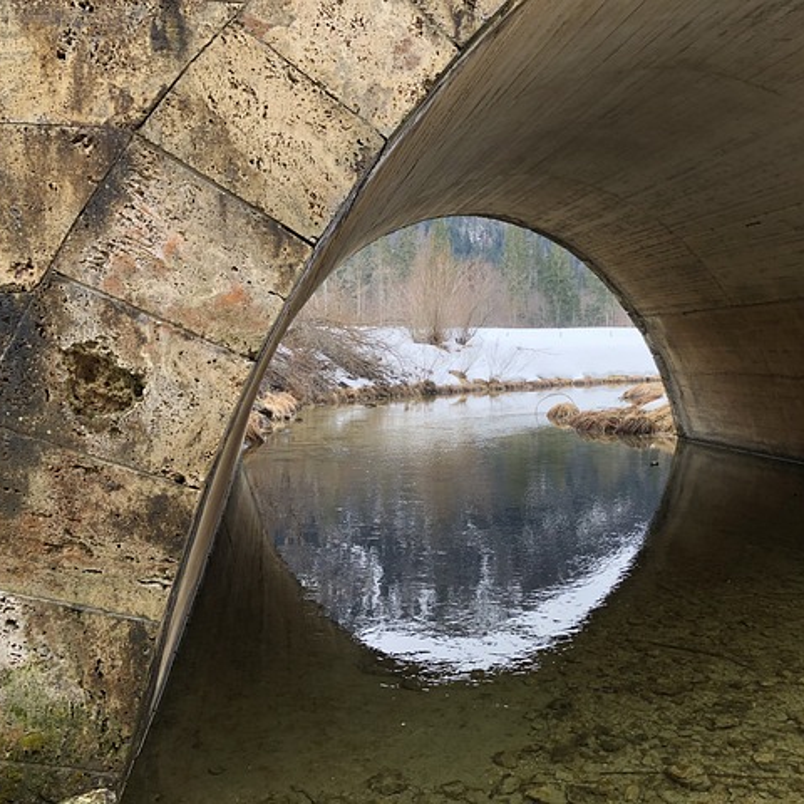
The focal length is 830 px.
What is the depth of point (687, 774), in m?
3.148
